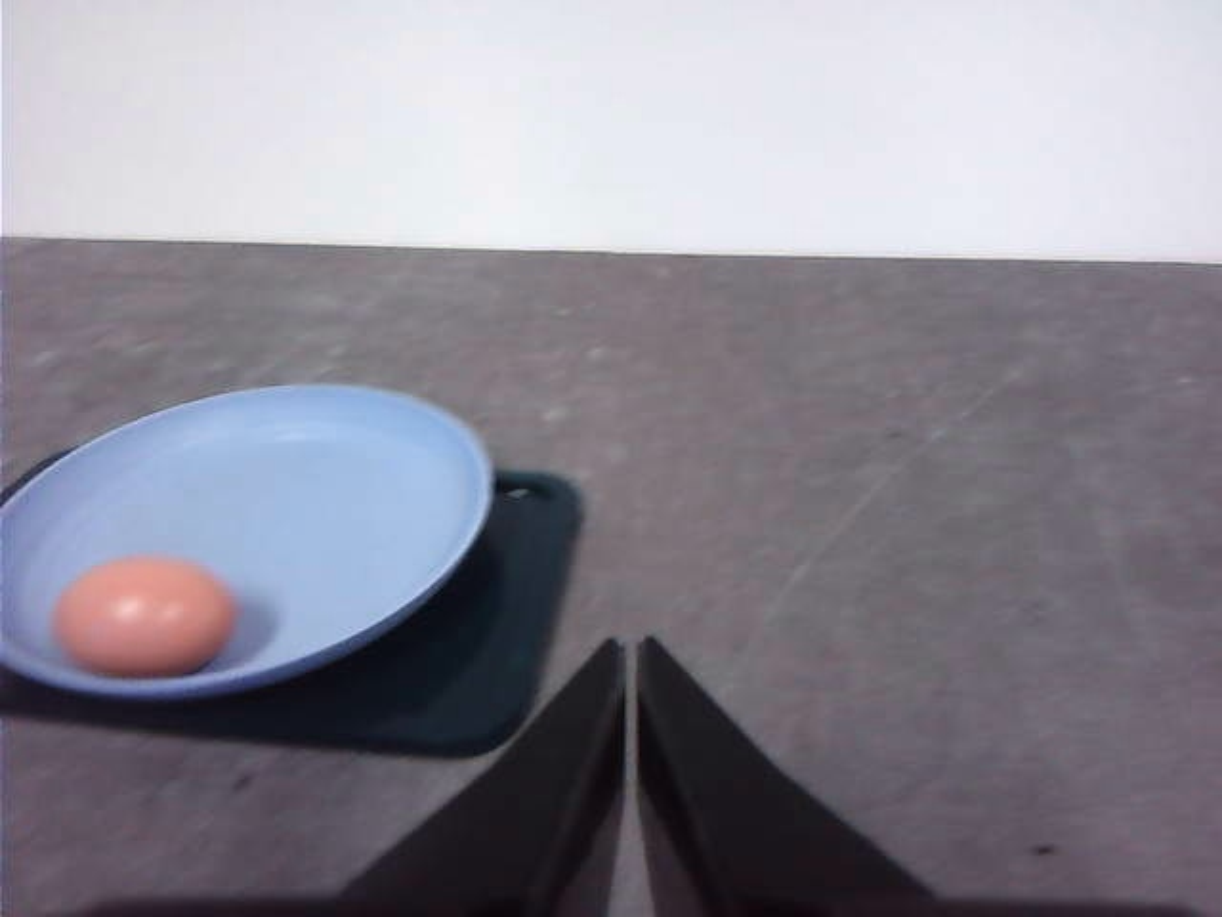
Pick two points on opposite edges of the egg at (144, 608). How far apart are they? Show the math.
Actual span ≈ 4.2 cm
Opposite edges: (144, 556), (144, 679)
Span in pixels = 679 - 556 = 123 px
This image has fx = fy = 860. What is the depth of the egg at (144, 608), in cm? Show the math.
Distance from the camera = focal length · actual span / span in pixels = 860 · 4.2 / 123 = 29.4 cm
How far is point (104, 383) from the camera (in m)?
0.516
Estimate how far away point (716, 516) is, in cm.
40.8
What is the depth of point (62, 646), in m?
0.293
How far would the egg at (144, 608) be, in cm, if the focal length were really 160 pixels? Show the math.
Distance from the camera = focal length · actual span / span in pixels = 160 · 4.2 / 123 = 5.5 cm
